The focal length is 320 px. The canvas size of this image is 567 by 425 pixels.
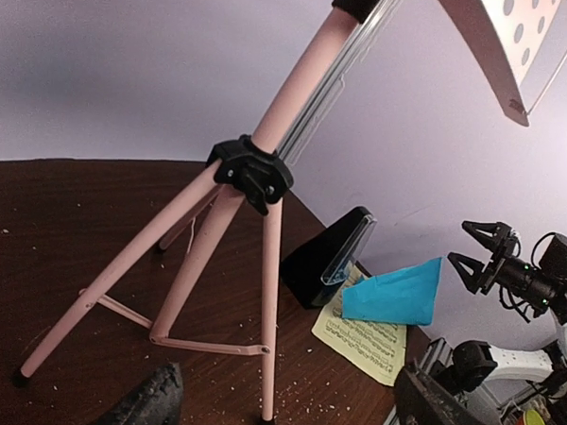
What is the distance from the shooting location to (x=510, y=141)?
612 millimetres

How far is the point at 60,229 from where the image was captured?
15.55 inches

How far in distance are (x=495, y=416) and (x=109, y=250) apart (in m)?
0.938

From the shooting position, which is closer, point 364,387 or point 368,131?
point 364,387

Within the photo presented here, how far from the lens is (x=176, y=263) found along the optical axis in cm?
48.4

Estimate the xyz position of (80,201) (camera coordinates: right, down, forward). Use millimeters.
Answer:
(-340, -20, 460)

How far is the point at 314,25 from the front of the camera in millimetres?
713

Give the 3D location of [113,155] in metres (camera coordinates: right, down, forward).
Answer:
(-0.355, -0.121, 0.595)

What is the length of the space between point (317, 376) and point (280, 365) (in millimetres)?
68

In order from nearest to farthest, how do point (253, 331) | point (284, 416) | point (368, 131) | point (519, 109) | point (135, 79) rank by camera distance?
point (519, 109) < point (284, 416) < point (253, 331) < point (135, 79) < point (368, 131)

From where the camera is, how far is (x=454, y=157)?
70.4 centimetres

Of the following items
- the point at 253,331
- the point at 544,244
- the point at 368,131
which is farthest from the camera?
the point at 368,131

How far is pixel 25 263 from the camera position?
322 mm

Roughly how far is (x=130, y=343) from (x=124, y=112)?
43.4 centimetres

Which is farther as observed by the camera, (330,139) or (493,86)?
(330,139)

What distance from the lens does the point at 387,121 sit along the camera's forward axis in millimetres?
806

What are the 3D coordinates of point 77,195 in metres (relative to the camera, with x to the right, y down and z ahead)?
(-0.351, -0.032, 0.466)

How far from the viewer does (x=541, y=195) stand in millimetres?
573

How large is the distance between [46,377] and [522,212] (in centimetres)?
91.3

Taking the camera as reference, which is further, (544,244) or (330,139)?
(330,139)

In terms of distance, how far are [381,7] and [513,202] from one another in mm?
636

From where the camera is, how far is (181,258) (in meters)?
0.499

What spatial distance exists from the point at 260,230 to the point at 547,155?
69.9cm
